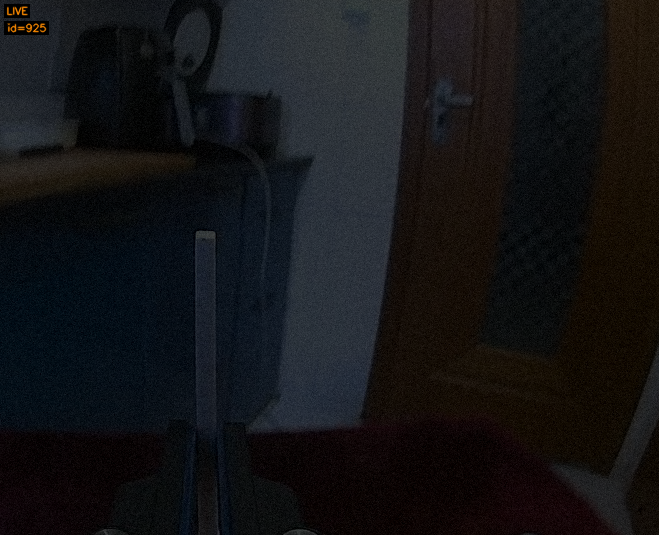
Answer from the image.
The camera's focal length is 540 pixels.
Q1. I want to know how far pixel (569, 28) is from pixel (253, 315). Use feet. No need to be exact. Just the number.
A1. 4

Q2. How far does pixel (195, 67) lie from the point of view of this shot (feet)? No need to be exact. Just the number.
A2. 5

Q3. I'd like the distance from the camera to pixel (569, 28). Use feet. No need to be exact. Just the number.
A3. 4

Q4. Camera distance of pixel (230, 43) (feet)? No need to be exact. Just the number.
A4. 5

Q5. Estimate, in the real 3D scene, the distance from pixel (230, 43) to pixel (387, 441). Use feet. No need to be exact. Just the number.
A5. 4

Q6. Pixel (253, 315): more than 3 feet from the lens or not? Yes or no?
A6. yes

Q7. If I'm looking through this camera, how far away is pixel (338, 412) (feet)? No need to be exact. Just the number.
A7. 6

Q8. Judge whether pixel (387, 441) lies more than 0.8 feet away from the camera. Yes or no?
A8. yes

